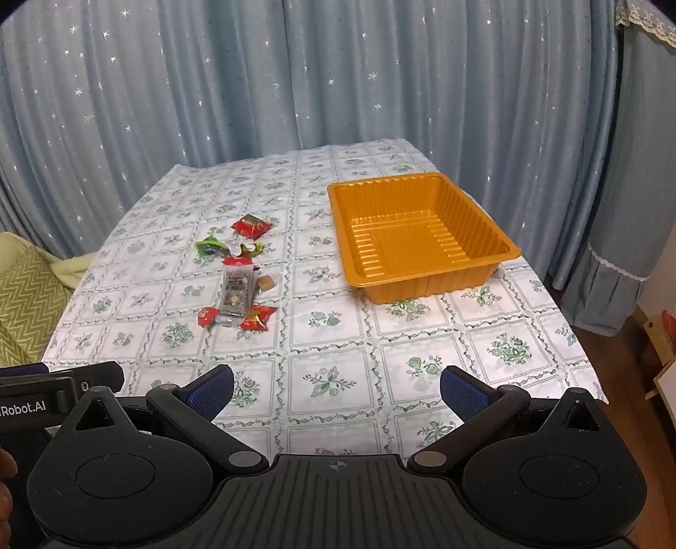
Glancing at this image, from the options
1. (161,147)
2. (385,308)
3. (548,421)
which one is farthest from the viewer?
(161,147)

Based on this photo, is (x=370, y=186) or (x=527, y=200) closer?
(x=370, y=186)

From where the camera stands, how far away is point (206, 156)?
3.063 feet

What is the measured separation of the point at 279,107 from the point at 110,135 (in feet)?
2.044

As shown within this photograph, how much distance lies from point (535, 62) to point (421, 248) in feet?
3.385

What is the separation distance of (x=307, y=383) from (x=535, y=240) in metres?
1.393

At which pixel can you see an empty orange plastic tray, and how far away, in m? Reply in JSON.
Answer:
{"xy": [427, 283], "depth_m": 0.368}

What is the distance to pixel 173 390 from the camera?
3.44 inches

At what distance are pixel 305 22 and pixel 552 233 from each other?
1.312m

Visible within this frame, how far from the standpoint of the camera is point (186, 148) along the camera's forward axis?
0.896 metres

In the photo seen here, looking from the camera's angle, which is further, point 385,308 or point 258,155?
point 258,155

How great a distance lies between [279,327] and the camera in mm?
384

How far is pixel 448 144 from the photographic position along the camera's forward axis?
39.55 inches

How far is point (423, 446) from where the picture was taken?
0.828 ft

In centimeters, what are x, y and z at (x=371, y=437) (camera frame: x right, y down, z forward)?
(3.2, 13.3, 26.8)

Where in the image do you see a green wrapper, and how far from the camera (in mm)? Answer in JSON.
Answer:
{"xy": [210, 245], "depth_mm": 503}

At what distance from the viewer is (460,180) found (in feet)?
3.591

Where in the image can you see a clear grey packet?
(237, 289)

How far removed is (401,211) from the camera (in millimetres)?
552

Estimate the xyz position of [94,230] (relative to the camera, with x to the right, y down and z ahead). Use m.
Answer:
(-1.051, -0.269, 1.052)
